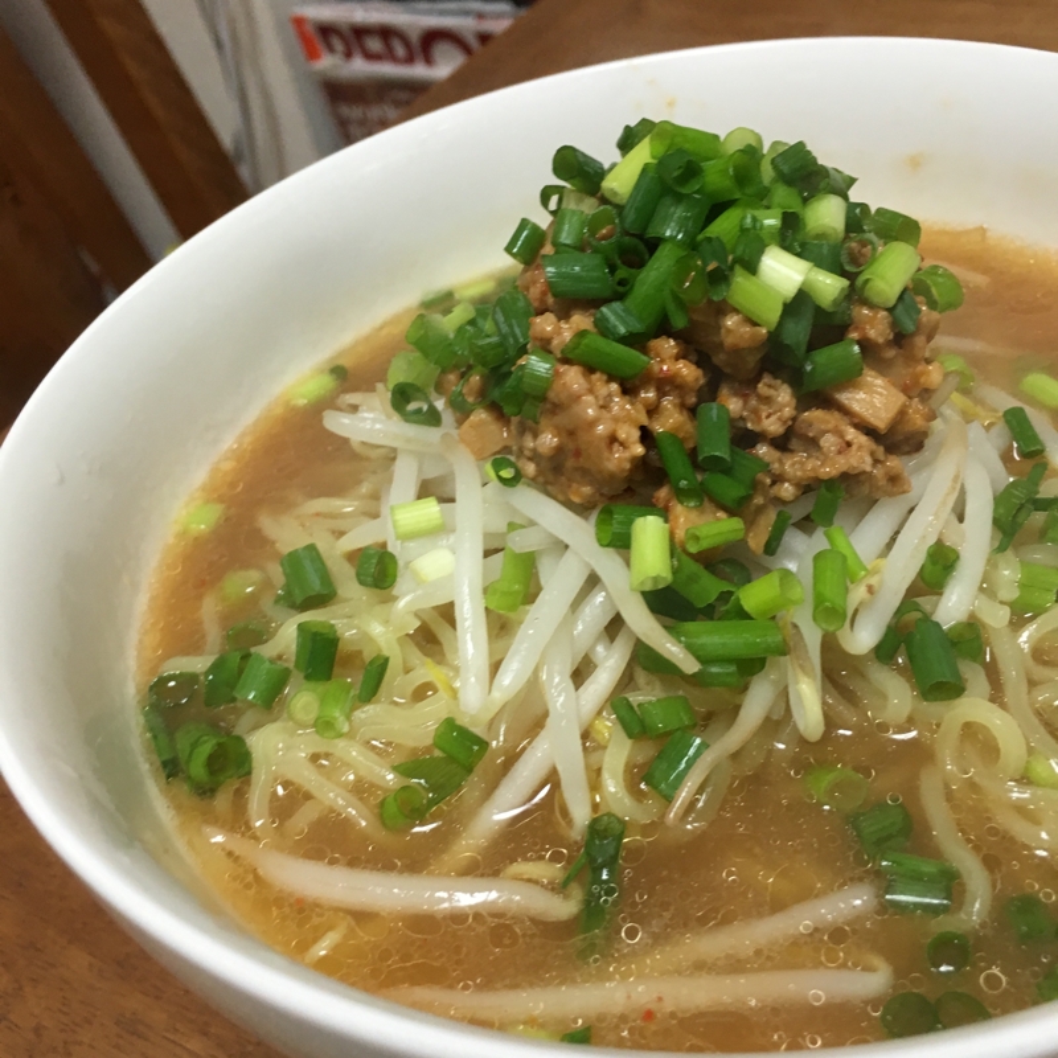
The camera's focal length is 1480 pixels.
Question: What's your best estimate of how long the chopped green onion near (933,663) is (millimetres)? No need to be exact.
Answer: 11 mm

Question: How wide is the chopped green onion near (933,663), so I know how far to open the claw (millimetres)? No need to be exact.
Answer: 6 mm

